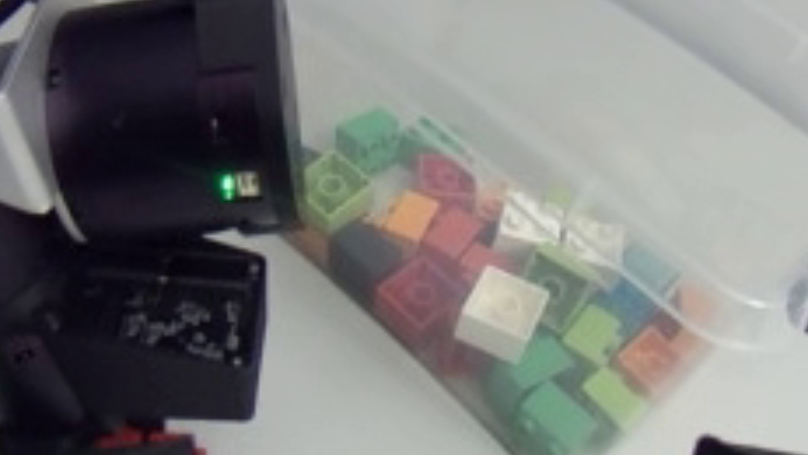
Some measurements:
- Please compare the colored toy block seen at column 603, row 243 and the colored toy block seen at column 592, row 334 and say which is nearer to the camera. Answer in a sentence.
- The nearer to the camera, of the colored toy block seen at column 603, row 243 and the colored toy block seen at column 592, row 334, is the colored toy block seen at column 603, row 243.
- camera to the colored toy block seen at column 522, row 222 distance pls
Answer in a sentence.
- Along the camera's viewing axis, the colored toy block seen at column 522, row 222 is 27 centimeters out.
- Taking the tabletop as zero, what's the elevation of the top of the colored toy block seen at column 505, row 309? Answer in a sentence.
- The top of the colored toy block seen at column 505, row 309 is 10 centimeters above the tabletop.
